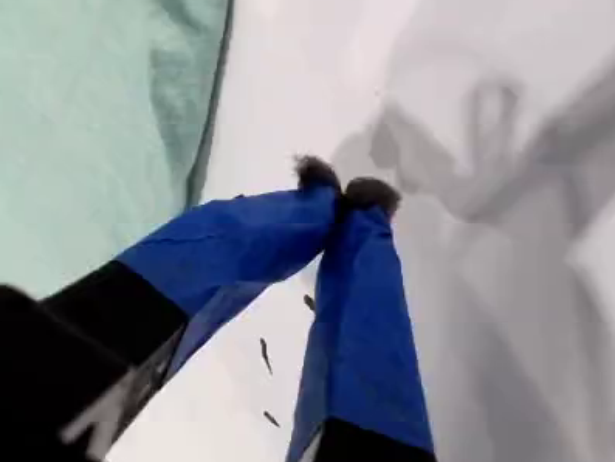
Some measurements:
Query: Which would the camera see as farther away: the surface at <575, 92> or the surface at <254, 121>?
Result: surface at <254, 121>
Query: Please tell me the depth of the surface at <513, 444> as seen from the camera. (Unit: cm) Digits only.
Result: 18.6
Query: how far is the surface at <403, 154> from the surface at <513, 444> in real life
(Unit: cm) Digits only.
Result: 7.7
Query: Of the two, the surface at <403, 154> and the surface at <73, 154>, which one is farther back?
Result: surface at <73, 154>
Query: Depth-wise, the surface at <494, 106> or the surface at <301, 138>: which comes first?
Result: surface at <494, 106>
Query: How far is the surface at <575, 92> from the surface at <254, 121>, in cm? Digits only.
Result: 8.8
